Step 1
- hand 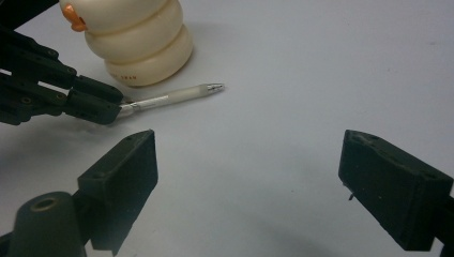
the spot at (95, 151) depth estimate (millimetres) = 210
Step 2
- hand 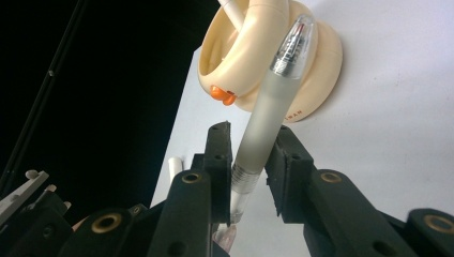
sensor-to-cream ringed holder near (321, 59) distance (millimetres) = 181
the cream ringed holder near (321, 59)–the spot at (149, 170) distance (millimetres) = 1177
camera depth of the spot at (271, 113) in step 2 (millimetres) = 80
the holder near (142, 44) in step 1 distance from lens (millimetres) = 211
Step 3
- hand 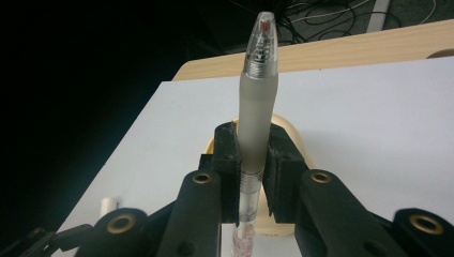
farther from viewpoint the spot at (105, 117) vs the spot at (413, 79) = spot at (105, 117)
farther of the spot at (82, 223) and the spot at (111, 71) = spot at (111, 71)
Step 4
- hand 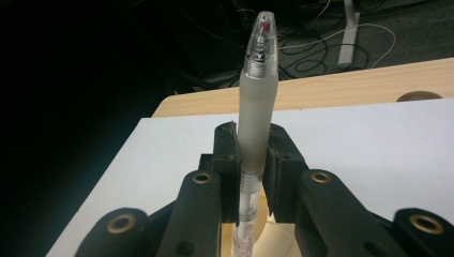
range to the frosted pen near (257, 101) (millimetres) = 78
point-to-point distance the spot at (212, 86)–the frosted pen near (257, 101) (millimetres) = 1636
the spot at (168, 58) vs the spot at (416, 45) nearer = spot at (416, 45)
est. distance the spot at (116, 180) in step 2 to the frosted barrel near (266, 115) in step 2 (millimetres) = 1223
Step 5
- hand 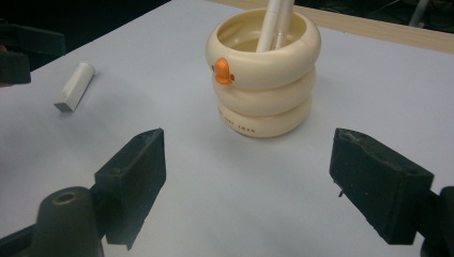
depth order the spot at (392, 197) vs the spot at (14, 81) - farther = spot at (14, 81)
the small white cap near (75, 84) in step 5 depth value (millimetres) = 329
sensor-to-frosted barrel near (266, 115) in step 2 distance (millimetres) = 81
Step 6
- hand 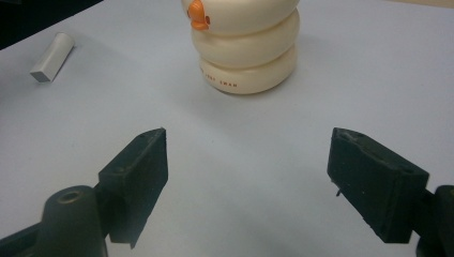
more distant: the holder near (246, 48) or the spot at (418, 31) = spot at (418, 31)
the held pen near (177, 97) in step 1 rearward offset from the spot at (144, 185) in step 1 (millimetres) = 133
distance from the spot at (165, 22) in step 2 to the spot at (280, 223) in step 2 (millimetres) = 1367
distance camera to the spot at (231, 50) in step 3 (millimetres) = 1694
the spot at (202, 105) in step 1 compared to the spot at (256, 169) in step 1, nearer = spot at (256, 169) in step 1
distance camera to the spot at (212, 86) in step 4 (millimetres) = 1684
